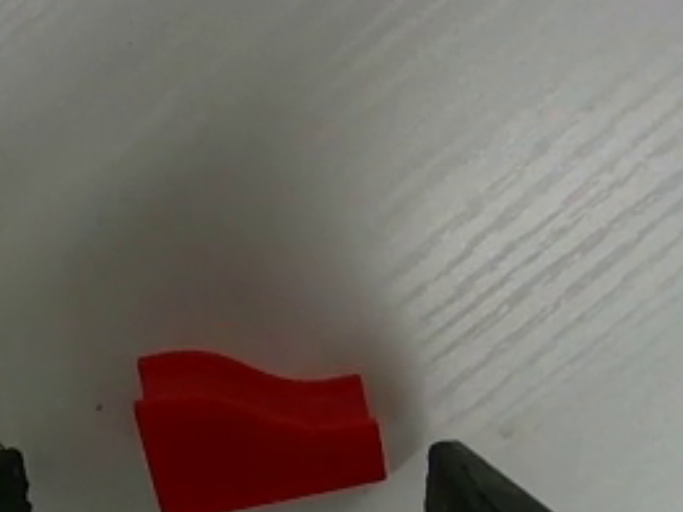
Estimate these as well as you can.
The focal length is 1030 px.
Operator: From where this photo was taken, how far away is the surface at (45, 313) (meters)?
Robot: 0.145 m.
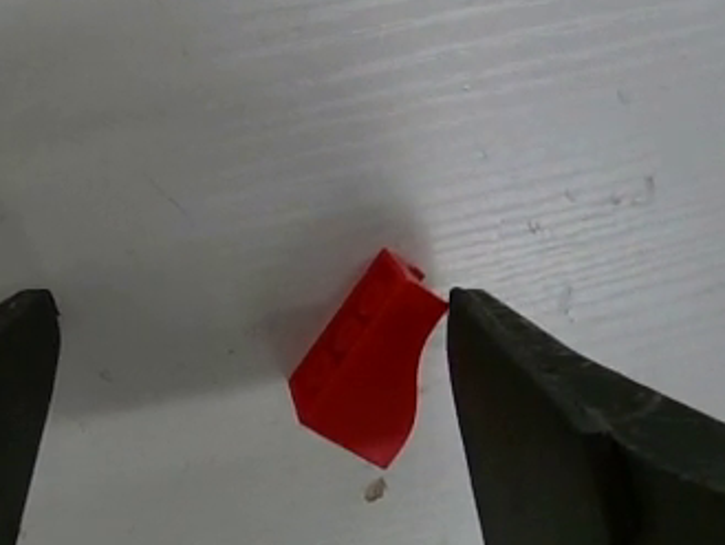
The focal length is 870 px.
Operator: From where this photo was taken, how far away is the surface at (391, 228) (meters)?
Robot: 0.156 m.
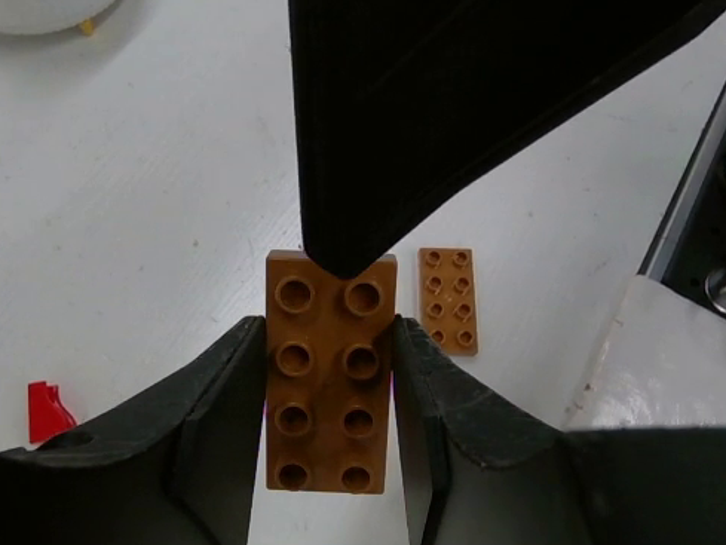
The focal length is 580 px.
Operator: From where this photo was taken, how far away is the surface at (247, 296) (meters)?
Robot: 0.342 m.
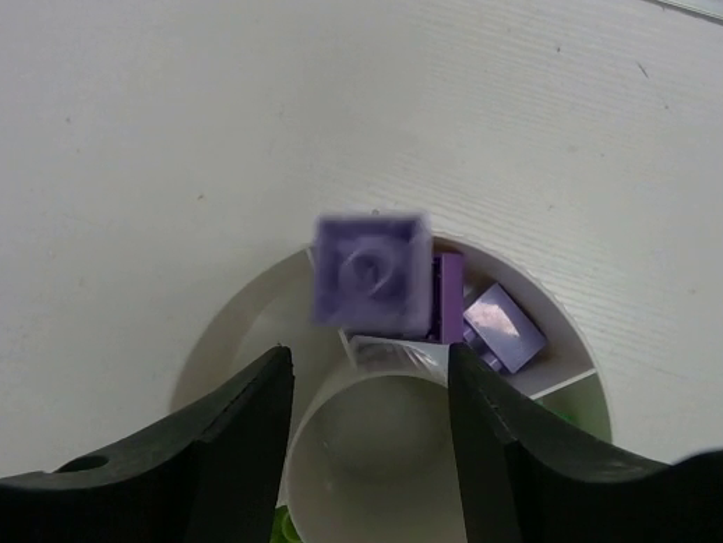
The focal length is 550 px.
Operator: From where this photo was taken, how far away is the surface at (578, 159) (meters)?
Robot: 0.276 m.
